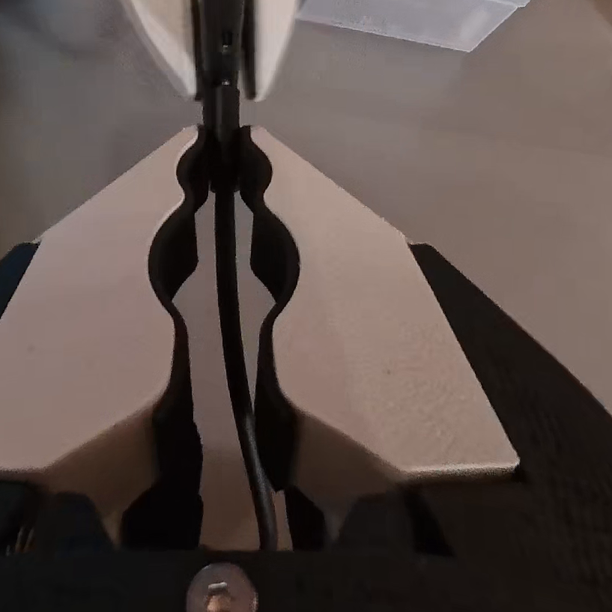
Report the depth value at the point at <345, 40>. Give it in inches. Roughly 15.0in.
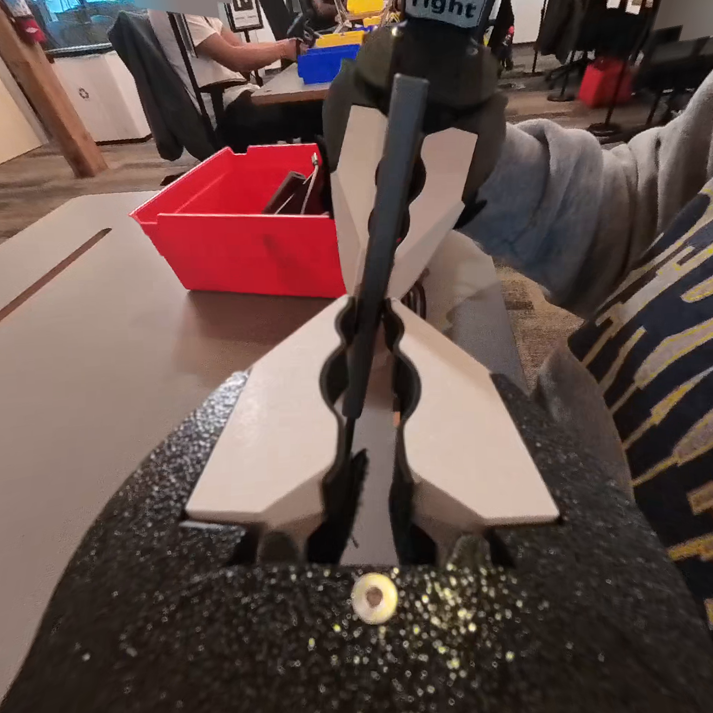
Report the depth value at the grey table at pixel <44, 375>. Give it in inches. Roughly 15.0in.
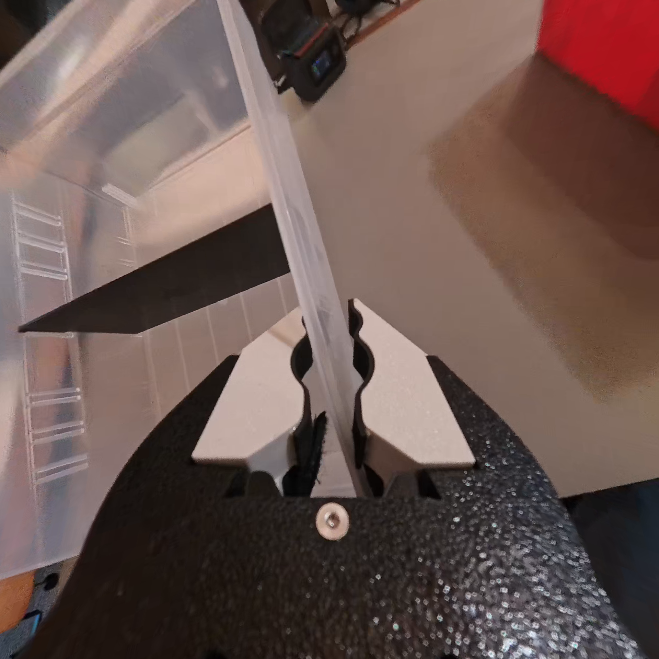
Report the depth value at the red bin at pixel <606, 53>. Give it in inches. Roughly 8.8in.
